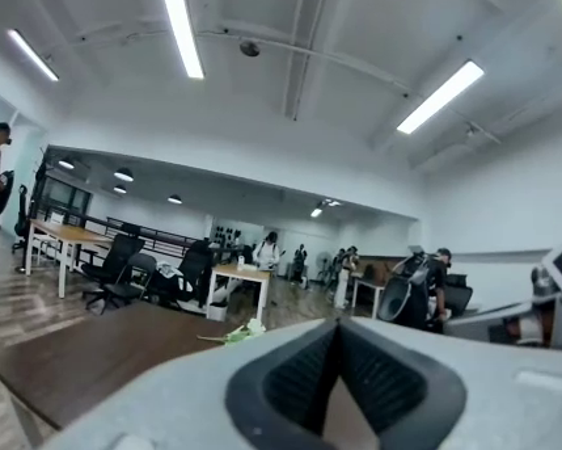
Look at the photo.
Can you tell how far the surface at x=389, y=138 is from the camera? ~266 cm
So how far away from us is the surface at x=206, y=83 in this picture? ~300 cm
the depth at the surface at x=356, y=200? ~304 cm
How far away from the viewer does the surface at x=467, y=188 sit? ~216 cm
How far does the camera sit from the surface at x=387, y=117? ~254 cm
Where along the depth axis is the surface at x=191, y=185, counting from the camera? ~522 cm
